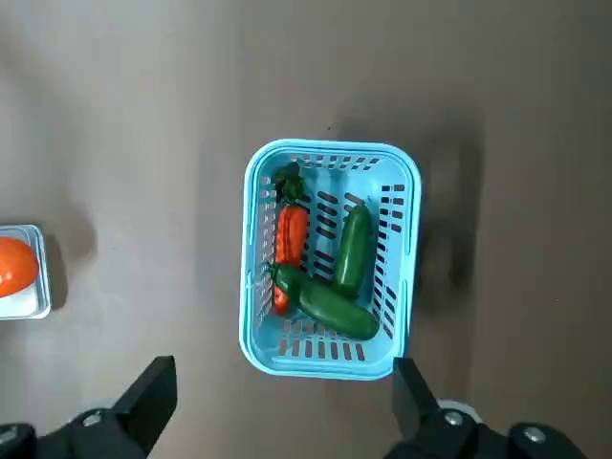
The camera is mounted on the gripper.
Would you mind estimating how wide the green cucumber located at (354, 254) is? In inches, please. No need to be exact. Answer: Best guess: 2 inches.
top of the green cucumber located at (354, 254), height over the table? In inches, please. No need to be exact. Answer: It reaches 2 inches.
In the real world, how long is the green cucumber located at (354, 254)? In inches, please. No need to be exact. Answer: 5 inches, roughly.
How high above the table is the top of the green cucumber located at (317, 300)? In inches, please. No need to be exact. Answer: Its top is 3 inches up.
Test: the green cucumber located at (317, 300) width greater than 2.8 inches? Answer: no
